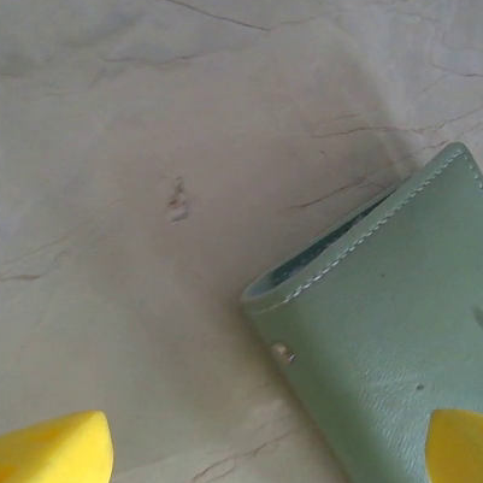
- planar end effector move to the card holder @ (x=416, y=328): Right by 3.9 centimeters, then up by 0.2 centimeters.
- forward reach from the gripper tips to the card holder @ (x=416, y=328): 3.5 centimeters.
